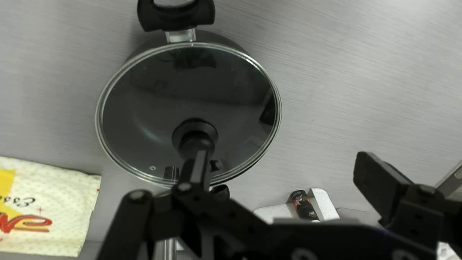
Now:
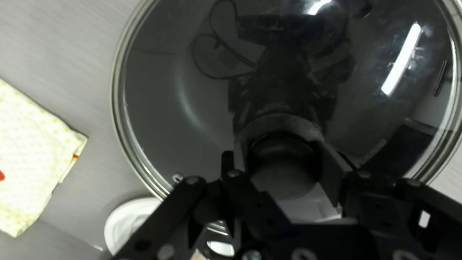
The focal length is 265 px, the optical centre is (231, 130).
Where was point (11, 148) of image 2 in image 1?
[50, 201]
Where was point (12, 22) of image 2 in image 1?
[23, 123]
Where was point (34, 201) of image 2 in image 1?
[79, 229]
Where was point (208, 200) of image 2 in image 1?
on the gripper
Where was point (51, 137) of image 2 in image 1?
[76, 184]
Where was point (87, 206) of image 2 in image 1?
hidden
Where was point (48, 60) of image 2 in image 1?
[56, 137]
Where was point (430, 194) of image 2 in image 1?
on the gripper
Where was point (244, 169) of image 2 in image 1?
on the gripper
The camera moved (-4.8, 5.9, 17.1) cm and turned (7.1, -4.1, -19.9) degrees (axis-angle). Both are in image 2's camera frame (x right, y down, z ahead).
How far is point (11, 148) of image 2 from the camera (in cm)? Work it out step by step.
In image 1: (50, 201)
Lens distortion: small
Without the rotation = (50, 201) rotated by (-7.1, 4.1, 19.9) degrees = (54, 170)
Shift in x = 54 - 11 = 43 px
Pixels from centre = 54 - 231 = -177 px
Depth = (focal length · move right - pixels from centre · move ahead) / shift = (265 · (-4.8) - (-177) · 17.1) / 43 = (-1272 - (-3026.7)) / 43 = 1754.7 / 43 = 40.8 cm
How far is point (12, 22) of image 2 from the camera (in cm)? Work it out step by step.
In image 1: (23, 123)
Lens distortion: small
Without the rotation = (23, 123) rotated by (-7.1, 4.1, 19.9) degrees = (62, 92)
Shift in y = 92 - 22 = 70 px
Pixels from centre = 92 - 130 = -38 px
Depth = (focal length · move down - pixels from centre · move ahead) / shift = (265 · 5.9 - (-38) · 17.1) / 70 = (1563.5 - (-649.8)) / 70 = 2213.3 / 70 = 31.6 cm
